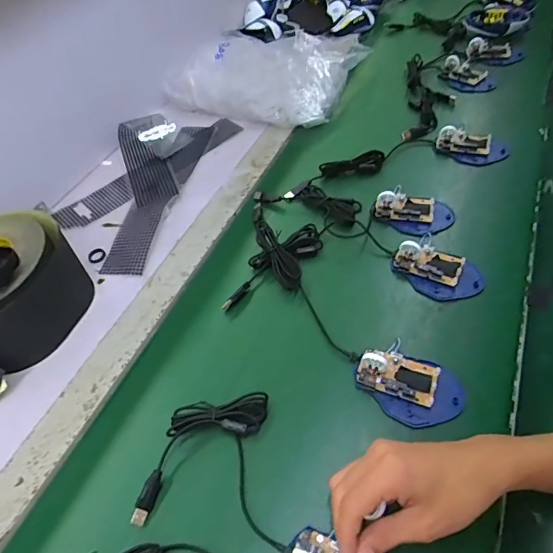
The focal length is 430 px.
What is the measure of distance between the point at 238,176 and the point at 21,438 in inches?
18.60

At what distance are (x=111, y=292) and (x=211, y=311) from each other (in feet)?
0.478

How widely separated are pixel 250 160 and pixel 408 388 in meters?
0.470

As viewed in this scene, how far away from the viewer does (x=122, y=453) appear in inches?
17.45

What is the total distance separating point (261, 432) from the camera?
17.19 inches

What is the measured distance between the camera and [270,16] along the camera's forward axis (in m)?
1.064

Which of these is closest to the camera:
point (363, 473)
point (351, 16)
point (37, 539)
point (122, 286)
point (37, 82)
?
point (363, 473)

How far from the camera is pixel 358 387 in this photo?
1.500 ft

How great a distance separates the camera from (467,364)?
18.99 inches

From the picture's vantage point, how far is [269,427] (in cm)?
44.0

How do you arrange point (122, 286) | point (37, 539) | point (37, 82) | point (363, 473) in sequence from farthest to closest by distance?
1. point (37, 82)
2. point (122, 286)
3. point (37, 539)
4. point (363, 473)

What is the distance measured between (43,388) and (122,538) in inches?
8.03

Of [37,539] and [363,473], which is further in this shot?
[37,539]

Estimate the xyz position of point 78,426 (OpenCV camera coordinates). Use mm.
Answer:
(-214, 162, 465)

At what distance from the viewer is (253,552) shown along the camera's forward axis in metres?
0.373

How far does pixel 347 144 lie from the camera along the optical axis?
746 mm

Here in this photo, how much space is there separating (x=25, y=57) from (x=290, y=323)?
0.553 m

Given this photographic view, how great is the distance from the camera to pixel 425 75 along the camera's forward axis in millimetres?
931

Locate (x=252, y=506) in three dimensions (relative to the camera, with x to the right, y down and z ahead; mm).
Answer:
(-22, 210, 395)

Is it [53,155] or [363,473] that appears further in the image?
[53,155]

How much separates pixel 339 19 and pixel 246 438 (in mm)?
994

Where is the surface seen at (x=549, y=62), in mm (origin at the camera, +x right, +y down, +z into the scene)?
(543, -427, 859)
